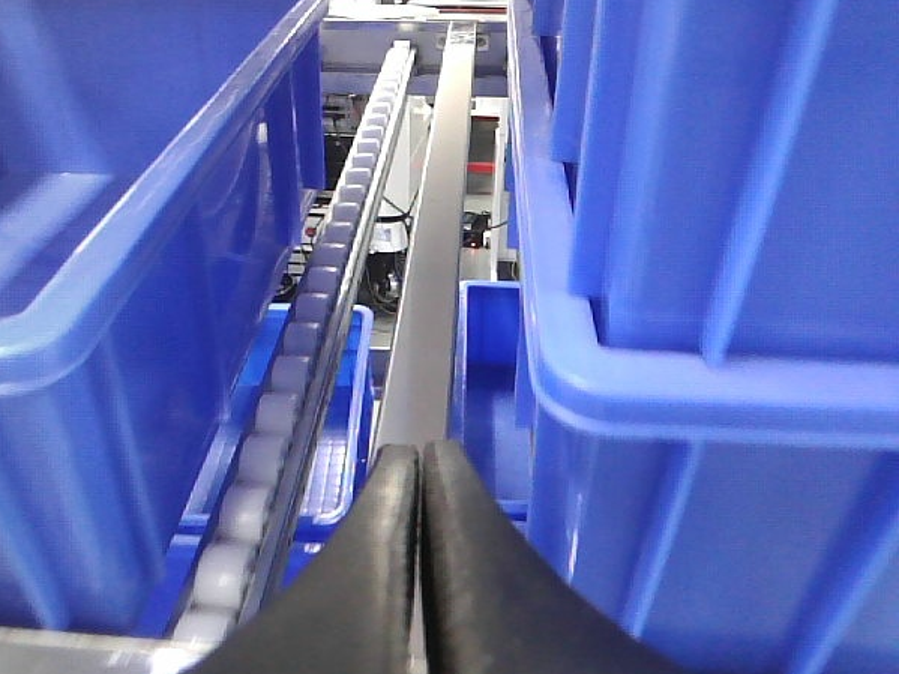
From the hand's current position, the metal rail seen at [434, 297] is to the right.
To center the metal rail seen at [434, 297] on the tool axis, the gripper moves 1 centimetre to the right and 10 centimetres down.
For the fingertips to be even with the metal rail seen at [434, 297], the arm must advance 37 centimetres.
